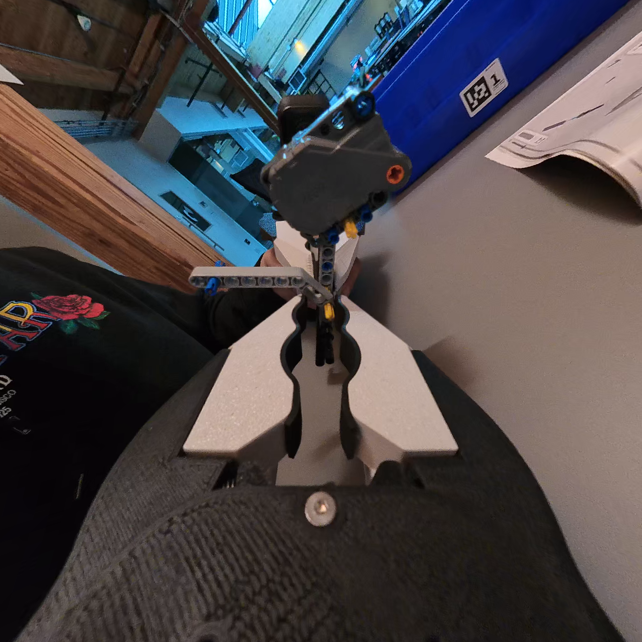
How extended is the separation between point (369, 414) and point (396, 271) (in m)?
0.21

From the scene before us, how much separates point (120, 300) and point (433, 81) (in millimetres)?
427

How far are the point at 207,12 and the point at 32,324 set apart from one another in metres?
5.63

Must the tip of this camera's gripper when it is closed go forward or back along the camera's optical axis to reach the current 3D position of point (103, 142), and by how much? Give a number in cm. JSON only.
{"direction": "forward", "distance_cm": 362.2}

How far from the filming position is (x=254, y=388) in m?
0.08

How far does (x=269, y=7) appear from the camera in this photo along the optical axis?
4.65m

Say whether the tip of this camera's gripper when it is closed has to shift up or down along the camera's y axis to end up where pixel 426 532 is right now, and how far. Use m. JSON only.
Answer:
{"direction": "down", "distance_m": 0.051}

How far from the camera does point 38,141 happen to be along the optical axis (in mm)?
647

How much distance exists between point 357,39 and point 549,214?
269.06 inches

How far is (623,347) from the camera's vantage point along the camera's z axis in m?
0.10

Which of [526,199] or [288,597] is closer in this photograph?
[288,597]

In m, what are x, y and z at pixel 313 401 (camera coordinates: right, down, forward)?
(-0.006, 0.068, 0.227)

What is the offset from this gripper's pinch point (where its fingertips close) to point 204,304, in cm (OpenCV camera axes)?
(-18.8, -1.3, 28.4)

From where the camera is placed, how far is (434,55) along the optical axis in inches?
10.56

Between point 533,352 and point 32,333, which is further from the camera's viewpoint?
point 32,333

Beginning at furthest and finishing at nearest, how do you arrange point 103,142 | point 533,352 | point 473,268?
1. point 103,142
2. point 473,268
3. point 533,352

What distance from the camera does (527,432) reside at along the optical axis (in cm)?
10.9

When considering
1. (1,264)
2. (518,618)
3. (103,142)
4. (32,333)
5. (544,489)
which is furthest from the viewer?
(103,142)

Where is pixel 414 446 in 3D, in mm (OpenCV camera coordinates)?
(22, 30, 64)

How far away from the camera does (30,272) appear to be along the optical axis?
287 mm

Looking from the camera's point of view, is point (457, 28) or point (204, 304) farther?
point (204, 304)

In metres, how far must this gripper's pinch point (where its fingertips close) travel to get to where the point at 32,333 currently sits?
0.27

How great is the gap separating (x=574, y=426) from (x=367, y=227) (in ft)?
1.08

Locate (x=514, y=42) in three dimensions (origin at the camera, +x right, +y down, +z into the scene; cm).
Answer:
(18.8, -27.2, 26.2)

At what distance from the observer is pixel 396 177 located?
10.2 centimetres

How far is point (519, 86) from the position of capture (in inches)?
11.28

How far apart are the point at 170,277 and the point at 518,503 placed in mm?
917
